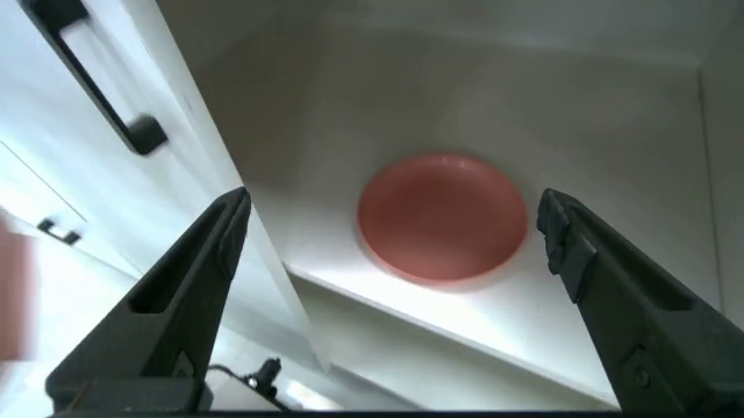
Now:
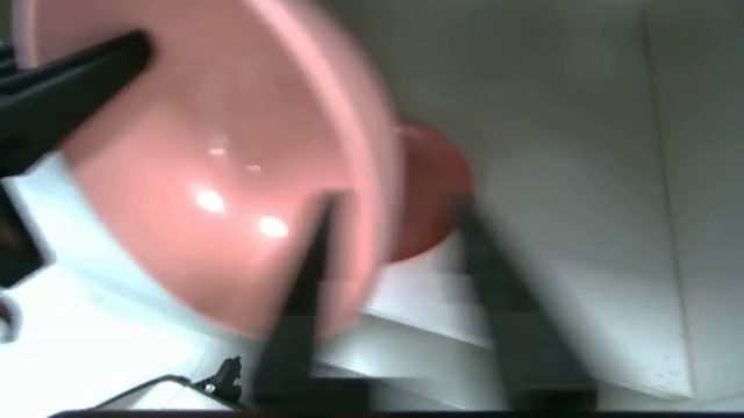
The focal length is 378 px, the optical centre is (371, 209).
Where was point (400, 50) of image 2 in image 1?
[464, 90]
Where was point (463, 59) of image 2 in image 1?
[522, 104]
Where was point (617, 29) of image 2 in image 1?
[671, 89]
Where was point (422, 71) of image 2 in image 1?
[483, 111]
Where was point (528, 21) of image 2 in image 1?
[585, 75]
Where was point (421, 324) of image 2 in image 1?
[471, 337]
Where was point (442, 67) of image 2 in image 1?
[502, 109]
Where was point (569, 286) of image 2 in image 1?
hidden
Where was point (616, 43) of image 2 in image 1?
[670, 102]
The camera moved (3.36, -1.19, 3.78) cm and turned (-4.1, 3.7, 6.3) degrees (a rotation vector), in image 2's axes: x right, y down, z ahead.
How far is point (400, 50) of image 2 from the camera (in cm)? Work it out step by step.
In image 1: (464, 90)
Lens distortion: small
With the camera's turn undone = (464, 90) rotated by (4.1, -3.7, -6.3) degrees = (425, 53)
Shift in x = 425 - 400 = 25 px
Pixels from centre = 425 - 371 = 54 px
Depth = (focal length · move right - pixels from centre · move ahead) / shift = (378 · 3.36 - 54 · 3.78) / 25 = (1270.08 - 204.12) / 25 = 1065.96 / 25 = 42.6 cm
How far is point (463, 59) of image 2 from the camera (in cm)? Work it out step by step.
In image 1: (522, 104)
Lens distortion: small
With the camera's turn undone = (522, 104) rotated by (4.1, -3.7, -6.3) degrees = (484, 62)
Shift in x = 484 - 463 = 21 px
Pixels from centre = 484 - 371 = 113 px
Depth = (focal length · move right - pixels from centre · move ahead) / shift = (378 · 3.36 - 113 · 3.78) / 21 = (1270.08 - 427.14) / 21 = 842.94 / 21 = 40.1 cm
